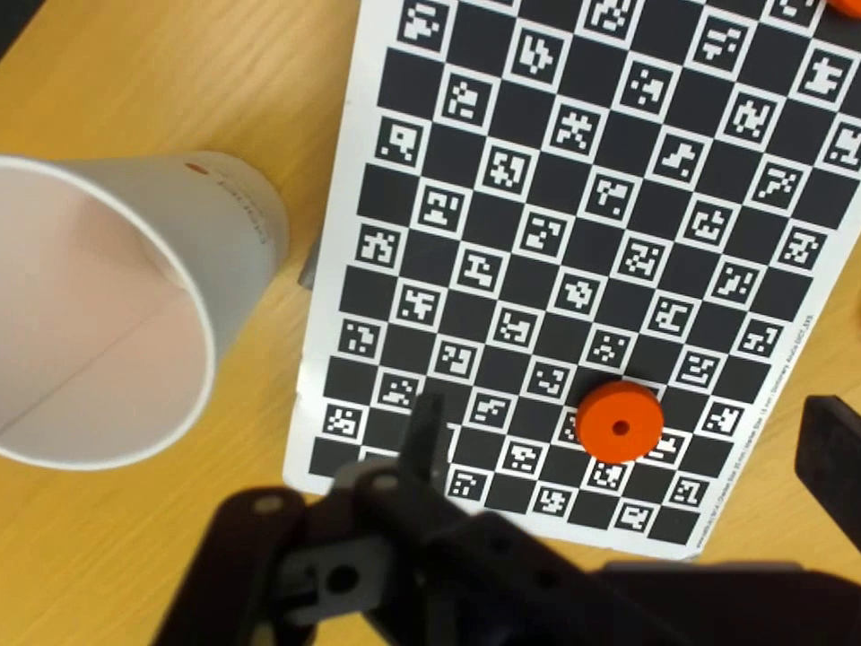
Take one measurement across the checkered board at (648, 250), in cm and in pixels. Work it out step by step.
Physical size ~ 19.9 cm
Edge pixels: (330, 196), (834, 282)
Size in the image = sqrt((834 - 330)**2 + (282 - 196)**2) = 511 px
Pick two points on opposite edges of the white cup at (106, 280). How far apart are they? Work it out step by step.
Physical size ~ 8.5 cm
Edge pixels: (106, 160), (106, 467)
Size in the image = 467 - 160 = 307 px
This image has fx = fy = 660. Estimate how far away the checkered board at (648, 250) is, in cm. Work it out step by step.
Distance = focal length * physical size / size in the image = 660 * 19.9 / 511 = 25.7 cm
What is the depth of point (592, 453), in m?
0.28
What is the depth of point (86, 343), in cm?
22.4
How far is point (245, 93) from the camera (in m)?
0.25
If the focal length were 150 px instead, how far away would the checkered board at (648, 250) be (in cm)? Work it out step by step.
Distance = focal length * physical size / size in the image = 150 * 19.9 / 511 = 5.8 cm
